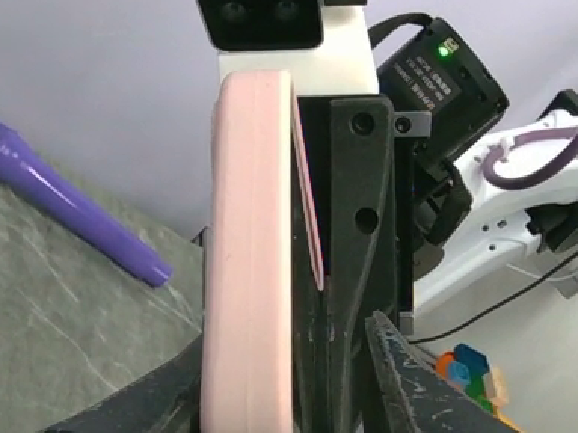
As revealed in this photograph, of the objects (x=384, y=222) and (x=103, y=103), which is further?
(x=103, y=103)

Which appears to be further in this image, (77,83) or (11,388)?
(77,83)

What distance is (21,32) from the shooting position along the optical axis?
27.30 inches

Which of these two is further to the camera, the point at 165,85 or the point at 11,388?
the point at 165,85

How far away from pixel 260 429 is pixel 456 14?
0.76 meters

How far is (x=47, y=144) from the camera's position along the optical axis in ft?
2.52

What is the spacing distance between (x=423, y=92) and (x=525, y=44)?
57.1 cm

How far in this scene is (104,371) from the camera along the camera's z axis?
1.856 ft

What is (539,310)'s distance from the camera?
4.129 feet

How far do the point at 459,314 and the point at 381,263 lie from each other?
1.05m

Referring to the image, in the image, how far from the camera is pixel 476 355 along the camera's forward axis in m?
1.06

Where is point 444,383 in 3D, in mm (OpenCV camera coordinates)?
(23, 25, 96)

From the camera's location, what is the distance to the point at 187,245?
0.80 metres

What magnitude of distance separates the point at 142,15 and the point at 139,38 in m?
0.02

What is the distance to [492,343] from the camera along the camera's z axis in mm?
1286

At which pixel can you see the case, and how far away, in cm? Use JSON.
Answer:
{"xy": [248, 302], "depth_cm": 8.9}

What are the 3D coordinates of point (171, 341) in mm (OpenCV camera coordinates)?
(-116, 125, 654)

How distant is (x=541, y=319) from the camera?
1278 mm
